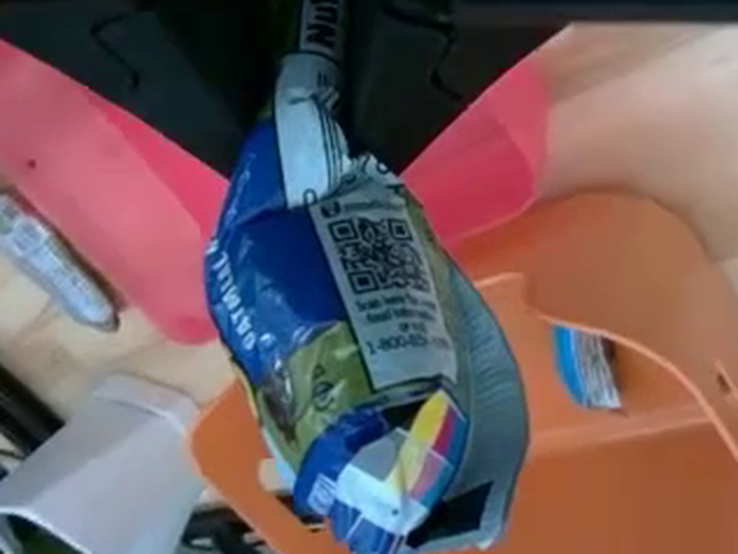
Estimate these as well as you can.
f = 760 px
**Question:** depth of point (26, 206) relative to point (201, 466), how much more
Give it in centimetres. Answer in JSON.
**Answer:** {"estimate_cm": 12.1}

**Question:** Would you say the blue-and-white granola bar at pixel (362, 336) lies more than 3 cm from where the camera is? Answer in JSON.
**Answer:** {"estimate": true}

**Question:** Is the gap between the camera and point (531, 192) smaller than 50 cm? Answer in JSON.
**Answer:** {"estimate": true}

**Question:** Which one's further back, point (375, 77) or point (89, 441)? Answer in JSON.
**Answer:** {"estimate": "point (89, 441)"}

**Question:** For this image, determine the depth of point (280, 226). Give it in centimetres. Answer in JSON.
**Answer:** {"estimate_cm": 8.4}

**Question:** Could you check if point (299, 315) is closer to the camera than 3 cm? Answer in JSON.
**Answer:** {"estimate": false}

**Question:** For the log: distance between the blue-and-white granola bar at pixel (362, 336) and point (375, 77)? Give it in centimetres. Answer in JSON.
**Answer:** {"estimate_cm": 2.6}

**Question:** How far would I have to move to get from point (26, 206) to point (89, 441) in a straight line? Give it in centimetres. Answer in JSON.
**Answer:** {"estimate_cm": 19.1}

